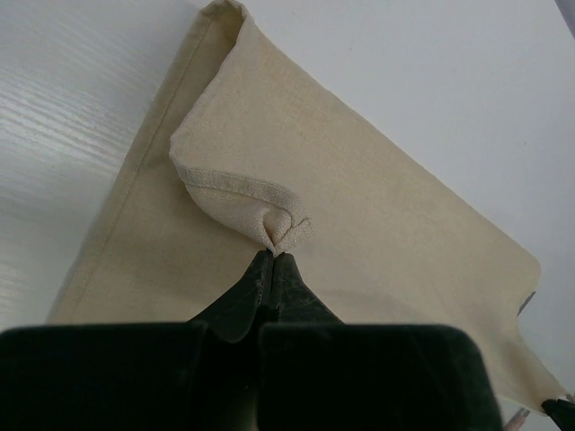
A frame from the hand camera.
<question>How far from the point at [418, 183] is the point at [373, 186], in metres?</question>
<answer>0.066</answer>
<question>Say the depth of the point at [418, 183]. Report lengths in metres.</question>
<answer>0.355</answer>
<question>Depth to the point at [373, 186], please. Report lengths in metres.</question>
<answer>0.319</answer>
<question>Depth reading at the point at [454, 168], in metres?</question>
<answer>0.391</answer>
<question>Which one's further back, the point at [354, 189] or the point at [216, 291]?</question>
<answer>point at [354, 189]</answer>
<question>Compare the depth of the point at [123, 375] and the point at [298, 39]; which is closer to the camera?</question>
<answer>point at [123, 375]</answer>
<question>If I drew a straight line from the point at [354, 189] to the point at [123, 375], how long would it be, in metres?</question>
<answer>0.287</answer>
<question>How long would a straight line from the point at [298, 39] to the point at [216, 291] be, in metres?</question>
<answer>0.200</answer>
